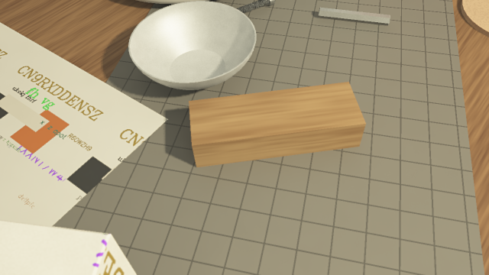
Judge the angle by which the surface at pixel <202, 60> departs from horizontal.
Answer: 0 deg
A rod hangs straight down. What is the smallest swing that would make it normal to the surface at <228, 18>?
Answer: 58 deg
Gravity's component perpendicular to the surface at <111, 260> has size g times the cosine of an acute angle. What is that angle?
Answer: 90 deg
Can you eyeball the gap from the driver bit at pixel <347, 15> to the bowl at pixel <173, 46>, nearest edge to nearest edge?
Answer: 7.2 centimetres
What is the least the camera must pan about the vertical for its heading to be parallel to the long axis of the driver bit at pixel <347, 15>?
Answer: 74 deg
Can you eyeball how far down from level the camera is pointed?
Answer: 51 deg
